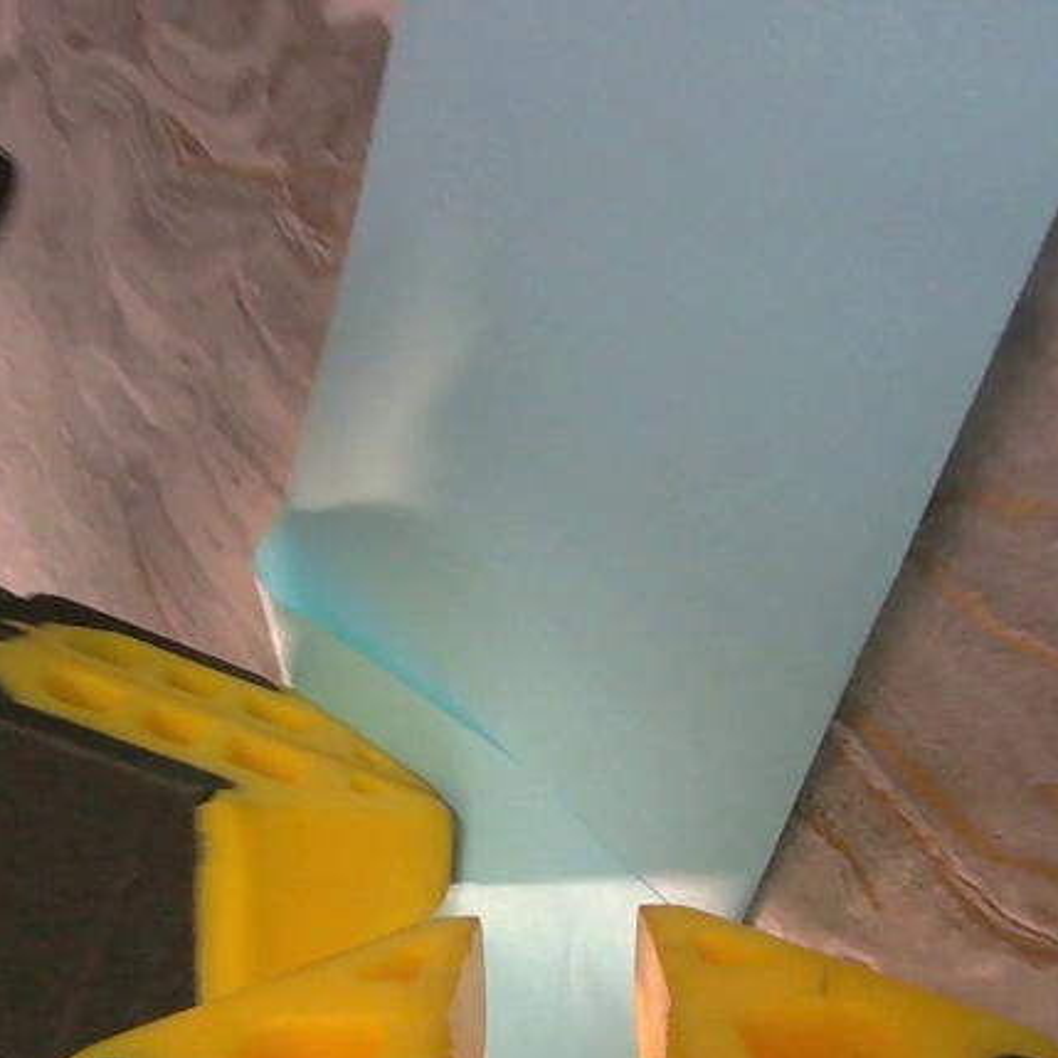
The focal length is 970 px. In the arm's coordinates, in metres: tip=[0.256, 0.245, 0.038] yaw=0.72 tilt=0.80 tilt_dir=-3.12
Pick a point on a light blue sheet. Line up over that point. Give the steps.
Light blue sheet: at (691, 257)
Going straight down, the gripper lands at: (695, 898)
Gap right in the picture ≈ 0.004 m
Gap up in the picture ≈ 0.075 m
Picture right, in the arm's axes = (cos(yaw), sin(yaw)) = (cos(0.72), sin(0.72)) = (0.752, 0.659)
Picture up, in the arm's axes = (-sin(yaw), cos(yaw)) = (-0.659, 0.752)
Move = gap right * picture right + gap up * picture up = 0.004 * (0.752, 0.659) + 0.075 * (-0.659, 0.752) = (-0.046, 0.059) m
New position = tip + move = (0.256, 0.245) + (-0.046, 0.059) = (0.210, 0.304) m
Length of the move = sqrt((-0.046)^2 + 0.059^2) = 0.075 m
Lined up before the move (within 0.02 m)? 0.075 >= 0.02, so no
